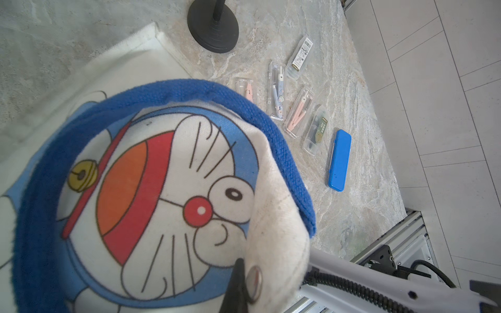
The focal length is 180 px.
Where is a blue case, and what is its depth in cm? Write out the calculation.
Location: (338, 170)
Edges: (334, 189), (344, 131)
Apparent size = sqrt((344 - 334)^2 + (189 - 131)^2) = 59 px
Real size ≈ 15.5 cm
Depth = focal length * real size / apparent size = 180 * 15.5 / 59 = 47.3 cm
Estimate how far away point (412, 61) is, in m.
0.50
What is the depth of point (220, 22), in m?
0.38
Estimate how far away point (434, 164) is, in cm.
51.7
